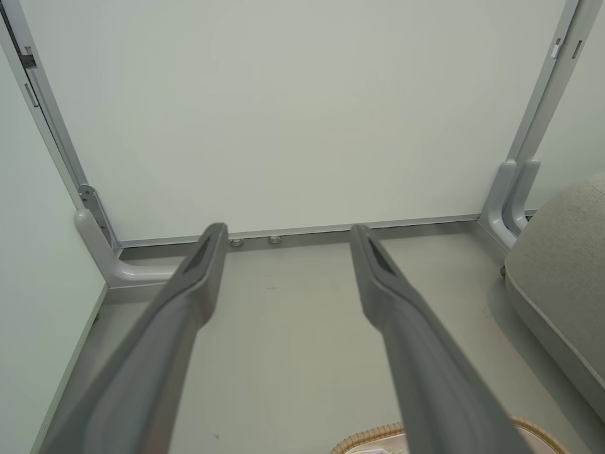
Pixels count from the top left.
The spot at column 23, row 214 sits 0.378 m from the camera.
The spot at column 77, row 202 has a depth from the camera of 0.506 m.
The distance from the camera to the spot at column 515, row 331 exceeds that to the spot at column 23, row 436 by 0.296 m.
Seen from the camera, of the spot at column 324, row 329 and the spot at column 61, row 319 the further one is the spot at column 324, row 329.
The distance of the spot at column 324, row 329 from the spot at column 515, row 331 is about 0.389 m.
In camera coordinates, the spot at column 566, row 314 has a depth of 0.497 m.
